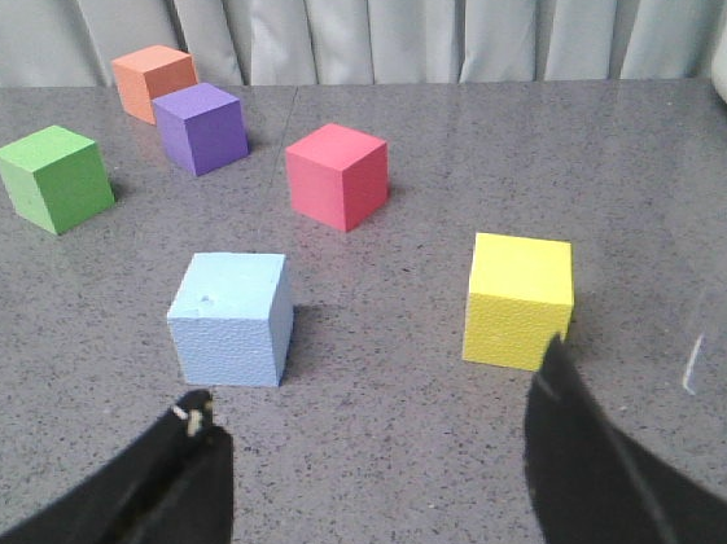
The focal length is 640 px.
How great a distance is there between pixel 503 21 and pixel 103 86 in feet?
1.586

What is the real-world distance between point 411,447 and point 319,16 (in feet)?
1.767

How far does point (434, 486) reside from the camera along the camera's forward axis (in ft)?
1.138

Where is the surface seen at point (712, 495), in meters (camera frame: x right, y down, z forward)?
(0.042, 0.027, 0.078)

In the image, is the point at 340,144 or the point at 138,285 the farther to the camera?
the point at 340,144

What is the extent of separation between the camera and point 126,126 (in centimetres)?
69.3

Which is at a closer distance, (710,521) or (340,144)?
(710,521)

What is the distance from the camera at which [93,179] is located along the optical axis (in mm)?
547

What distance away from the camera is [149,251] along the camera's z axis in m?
0.517

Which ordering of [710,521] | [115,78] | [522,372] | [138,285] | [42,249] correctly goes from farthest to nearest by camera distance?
[115,78]
[42,249]
[138,285]
[522,372]
[710,521]

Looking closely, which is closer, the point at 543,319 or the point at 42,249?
the point at 543,319

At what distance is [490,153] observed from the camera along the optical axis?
627mm

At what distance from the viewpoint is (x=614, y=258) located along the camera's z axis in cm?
49.4

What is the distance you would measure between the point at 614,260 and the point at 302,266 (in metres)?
0.240

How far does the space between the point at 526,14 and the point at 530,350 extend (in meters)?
0.463

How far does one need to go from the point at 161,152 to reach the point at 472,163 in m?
0.312

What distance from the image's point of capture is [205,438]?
0.102m

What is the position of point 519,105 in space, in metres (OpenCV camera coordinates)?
(0.173, -0.186, 0.710)

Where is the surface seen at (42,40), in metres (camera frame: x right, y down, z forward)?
(-0.377, -0.272, 0.748)

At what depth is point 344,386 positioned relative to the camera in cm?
40.3

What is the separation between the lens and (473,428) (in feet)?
1.230

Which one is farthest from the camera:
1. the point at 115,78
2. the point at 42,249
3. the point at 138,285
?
the point at 115,78

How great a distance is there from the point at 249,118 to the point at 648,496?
2.216 feet
